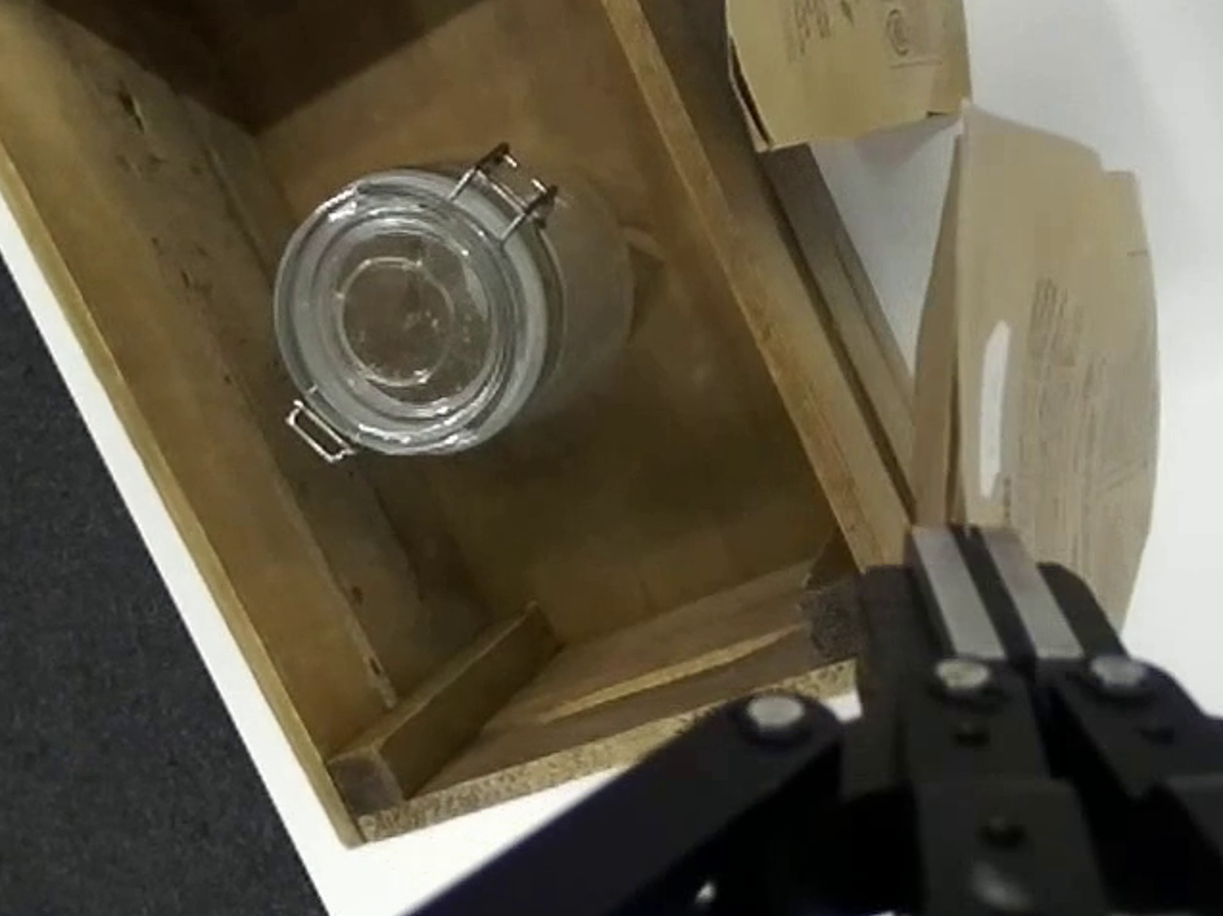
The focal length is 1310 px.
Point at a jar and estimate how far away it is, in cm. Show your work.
Location: (459, 271)
Opposite edges: (279, 342), (629, 265)
Size in pixels = √((629 - 279)² + (342 - 265)²) = 358 px
True size ≈ 12.8 cm
Distance from the camera = focal length × true size / size in pixels = 1310 × 12.8 / 358 = 46.8 cm
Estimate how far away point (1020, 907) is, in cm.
8.7
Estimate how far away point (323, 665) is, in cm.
46.3
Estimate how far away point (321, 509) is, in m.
0.50
